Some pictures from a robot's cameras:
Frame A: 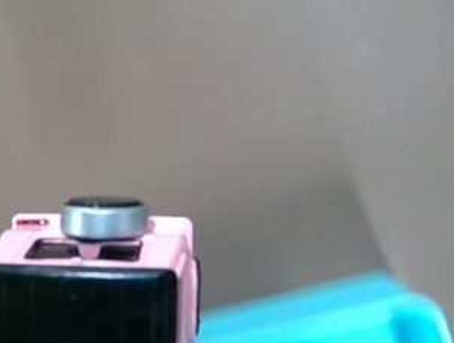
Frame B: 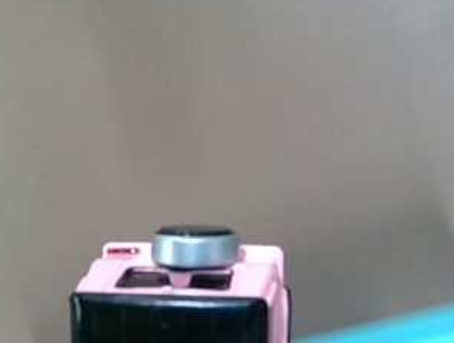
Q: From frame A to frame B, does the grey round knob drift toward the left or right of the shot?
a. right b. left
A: a
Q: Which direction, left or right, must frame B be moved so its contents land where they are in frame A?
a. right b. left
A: b
